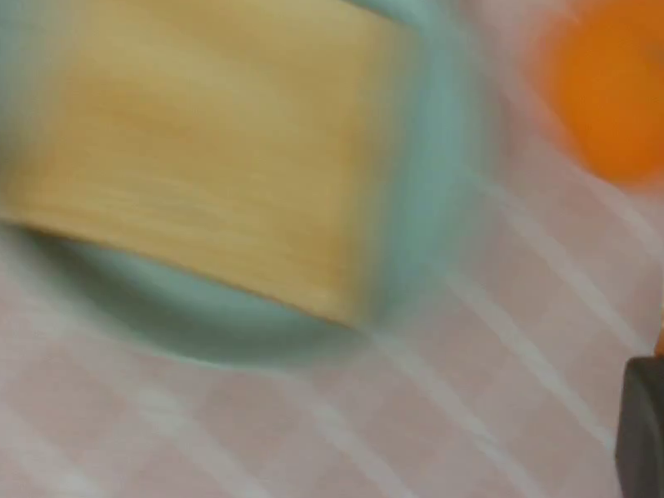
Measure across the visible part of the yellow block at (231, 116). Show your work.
Real size ≈ 12.6 cm
Opposite edges: (51, 61), (388, 164)
Size in pixels = sqrt((388 - 51)^2 + (164 - 61)^2) = 352 px
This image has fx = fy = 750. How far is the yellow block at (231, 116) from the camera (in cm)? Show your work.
Distance = focal length * real size / size in pixels = 750 * 12.6 / 352 = 26.8 cm
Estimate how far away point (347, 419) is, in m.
0.29
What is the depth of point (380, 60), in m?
0.30
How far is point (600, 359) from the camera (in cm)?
33.2
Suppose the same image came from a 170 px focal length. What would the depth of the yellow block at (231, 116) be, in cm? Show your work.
Distance = focal length * real size / size in pixels = 170 * 12.6 / 352 = 6.1 cm
